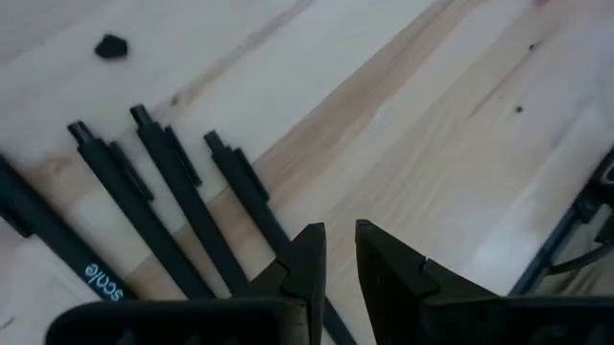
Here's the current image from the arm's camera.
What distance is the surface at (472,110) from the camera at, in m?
0.199 metres.
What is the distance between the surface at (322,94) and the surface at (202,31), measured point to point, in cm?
6.6 centimetres.
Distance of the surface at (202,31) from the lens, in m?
0.147 metres.
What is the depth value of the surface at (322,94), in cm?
16.7 centimetres.
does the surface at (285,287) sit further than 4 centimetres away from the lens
Yes.
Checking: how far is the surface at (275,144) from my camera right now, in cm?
16.0 centimetres.
